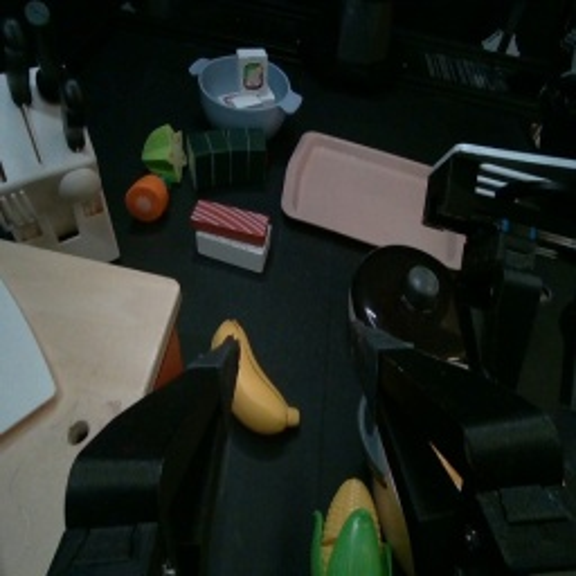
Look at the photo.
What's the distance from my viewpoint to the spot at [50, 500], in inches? Approximately 6.1 in
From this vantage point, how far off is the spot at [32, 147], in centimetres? Approximately 27.3 cm
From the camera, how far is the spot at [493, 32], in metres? Approximately 0.729 m
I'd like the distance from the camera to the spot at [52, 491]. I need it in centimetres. Approximately 15.7 cm
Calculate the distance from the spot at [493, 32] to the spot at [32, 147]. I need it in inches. Approximately 33.1 in
